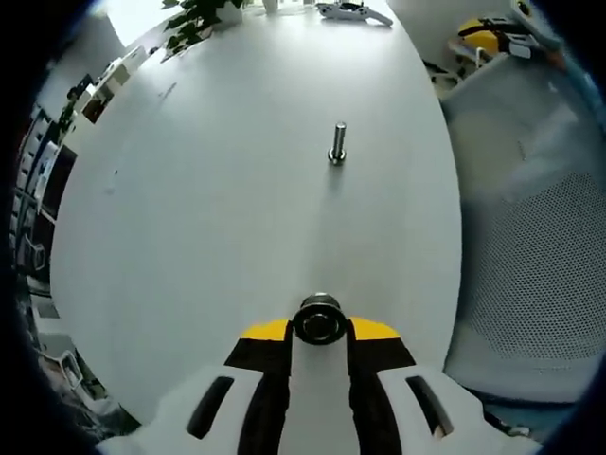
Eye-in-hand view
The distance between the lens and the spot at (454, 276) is 185 mm.
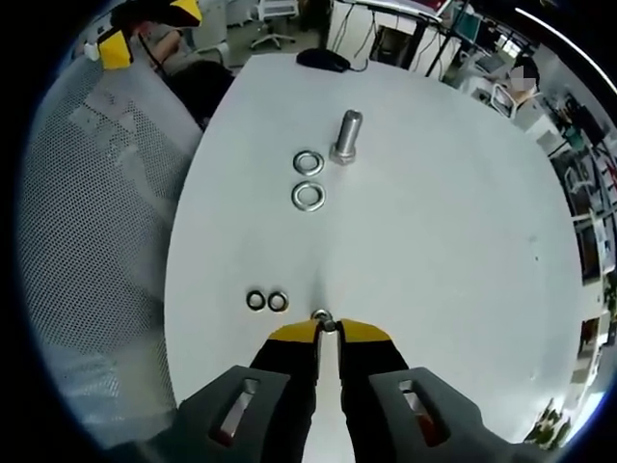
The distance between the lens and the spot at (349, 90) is 292 mm.
